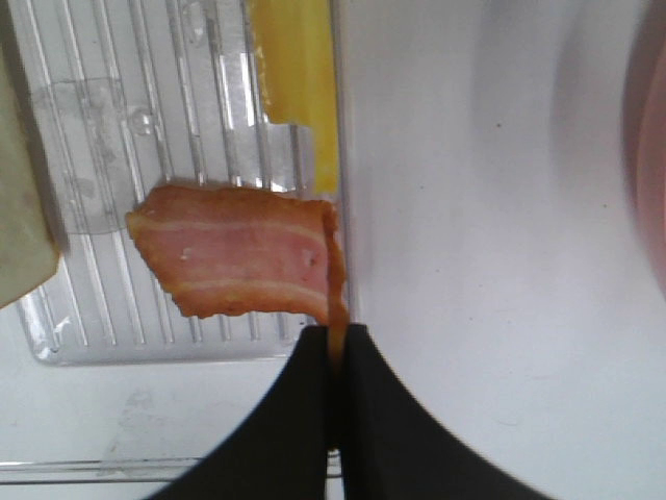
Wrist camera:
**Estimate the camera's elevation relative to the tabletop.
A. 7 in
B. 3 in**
A.

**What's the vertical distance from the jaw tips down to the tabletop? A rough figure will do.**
3 in.

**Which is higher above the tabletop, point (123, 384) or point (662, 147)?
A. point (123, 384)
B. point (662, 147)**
B.

